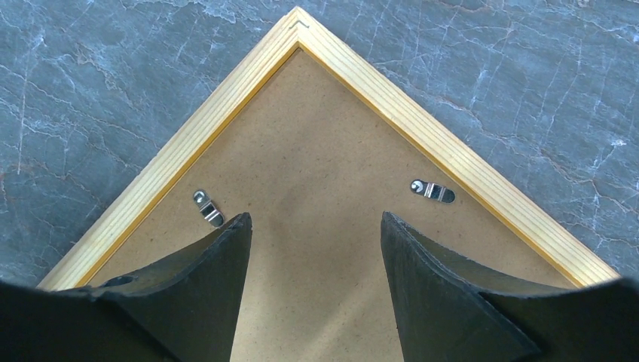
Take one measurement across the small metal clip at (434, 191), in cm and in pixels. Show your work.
True size ≈ 2.3 cm
Endpoints: (411, 184), (454, 198)
Size in pixels = √((454 − 411)² + (198 − 184)²) = 45 px
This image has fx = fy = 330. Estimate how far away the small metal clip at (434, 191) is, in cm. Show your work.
Distance from the camera = focal length × true size / size in pixels = 330 × 2.3 / 45 = 16.9 cm
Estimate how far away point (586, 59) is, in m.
0.178
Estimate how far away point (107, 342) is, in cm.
5.4
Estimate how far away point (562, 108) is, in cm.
17.6
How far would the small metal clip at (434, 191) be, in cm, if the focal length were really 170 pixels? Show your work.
Distance from the camera = focal length × true size / size in pixels = 170 × 2.3 / 45 = 8.7 cm
